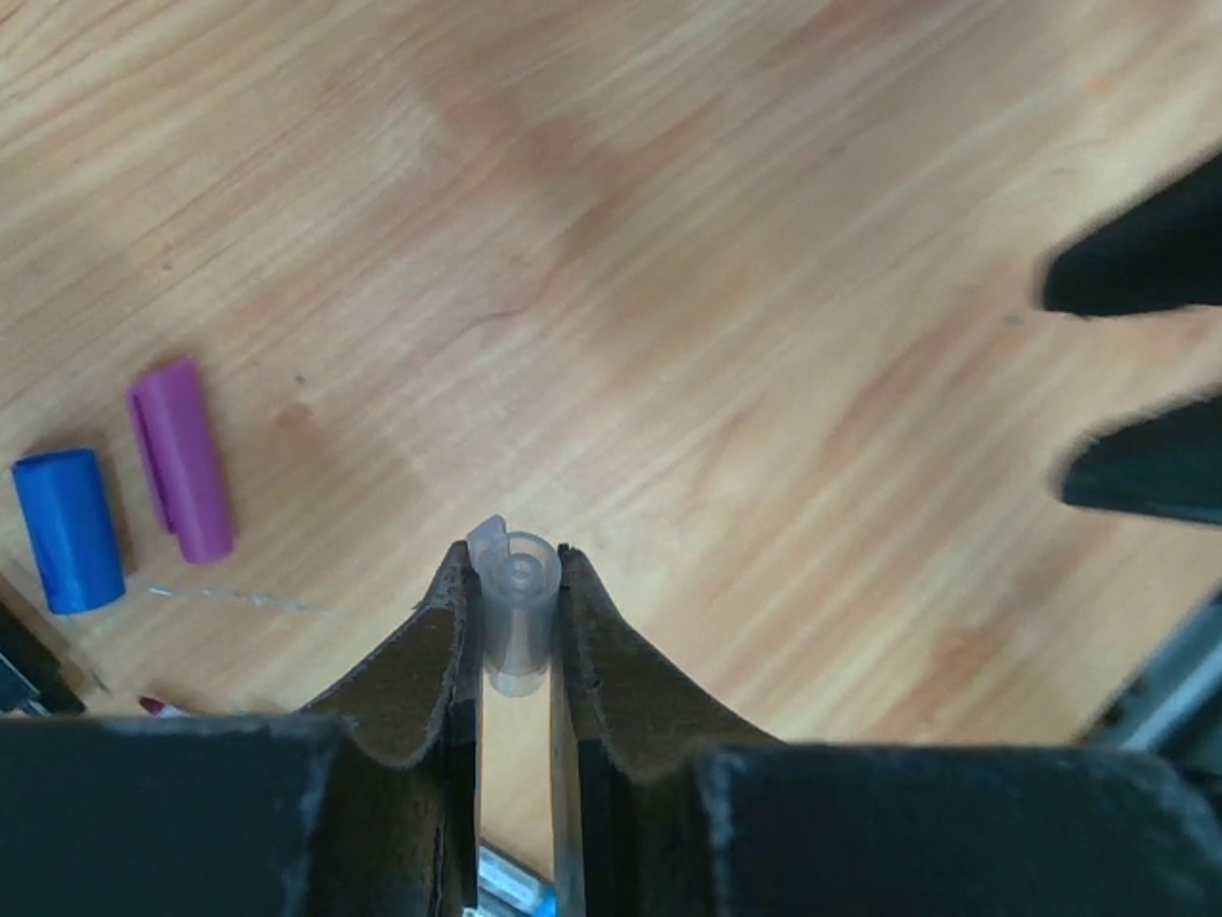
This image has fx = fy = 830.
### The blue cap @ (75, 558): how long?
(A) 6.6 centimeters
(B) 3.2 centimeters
B

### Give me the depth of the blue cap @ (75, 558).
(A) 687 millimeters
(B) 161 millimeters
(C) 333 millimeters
B

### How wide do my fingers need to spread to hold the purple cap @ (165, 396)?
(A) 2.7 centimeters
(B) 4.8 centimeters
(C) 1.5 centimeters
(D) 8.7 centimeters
C

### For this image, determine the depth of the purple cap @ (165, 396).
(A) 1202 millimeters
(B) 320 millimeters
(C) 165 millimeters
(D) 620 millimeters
C

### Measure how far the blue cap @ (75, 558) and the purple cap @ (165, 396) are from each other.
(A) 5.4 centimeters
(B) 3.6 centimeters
B

